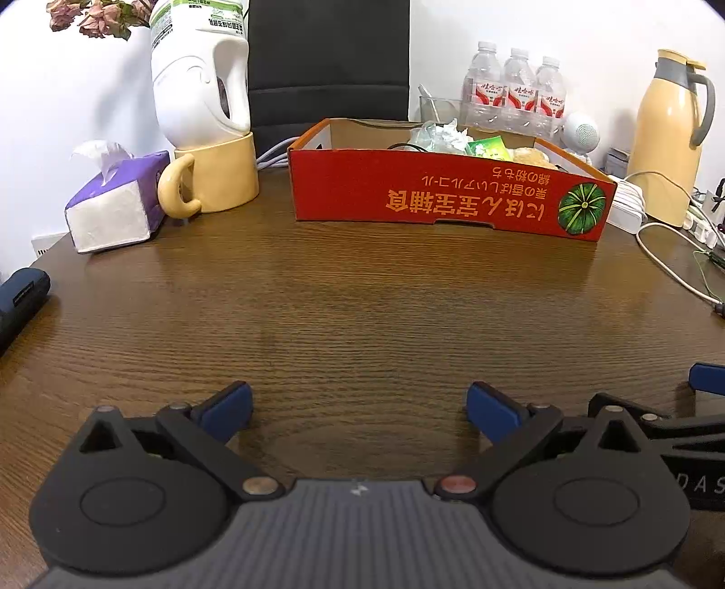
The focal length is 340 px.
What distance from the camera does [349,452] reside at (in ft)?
0.452

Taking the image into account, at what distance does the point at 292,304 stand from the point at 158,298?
10.8 centimetres

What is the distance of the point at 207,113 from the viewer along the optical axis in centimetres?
27.7

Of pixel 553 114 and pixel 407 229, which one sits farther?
pixel 553 114

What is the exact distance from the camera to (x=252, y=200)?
0.365 meters

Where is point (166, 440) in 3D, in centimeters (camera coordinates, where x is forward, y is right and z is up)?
(7.7, -5.4, -3.8)

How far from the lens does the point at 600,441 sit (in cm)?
6.6

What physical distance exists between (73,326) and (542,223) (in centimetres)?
43.0

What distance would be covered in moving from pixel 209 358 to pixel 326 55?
1.521 feet

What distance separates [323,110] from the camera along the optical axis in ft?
1.509

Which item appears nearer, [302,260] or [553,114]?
[302,260]

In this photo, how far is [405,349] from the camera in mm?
186

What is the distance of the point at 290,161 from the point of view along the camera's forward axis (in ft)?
0.908

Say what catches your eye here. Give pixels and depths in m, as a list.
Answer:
- purple tissue box [115, 203]: 0.258 m
- red cardboard box [448, 199]: 0.290 m
- yellow mug [213, 179]: 0.322 m
- white jug [202, 73]: 0.255 m

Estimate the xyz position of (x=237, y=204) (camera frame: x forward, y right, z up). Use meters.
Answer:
(0.351, -0.138, 0.111)

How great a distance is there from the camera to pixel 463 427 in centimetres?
14.6

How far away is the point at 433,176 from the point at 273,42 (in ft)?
1.214

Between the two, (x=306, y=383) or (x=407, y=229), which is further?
(x=407, y=229)
